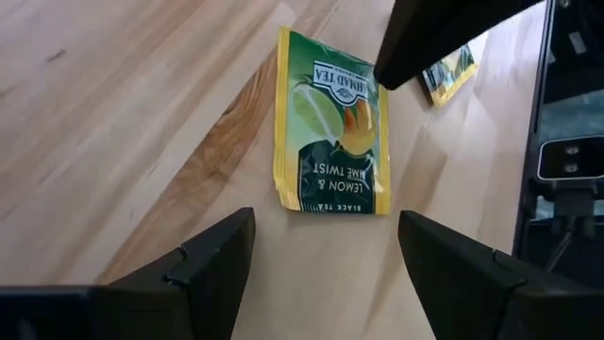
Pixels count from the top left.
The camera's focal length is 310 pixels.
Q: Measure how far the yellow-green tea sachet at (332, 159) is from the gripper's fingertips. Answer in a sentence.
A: It measures 0.030 m.
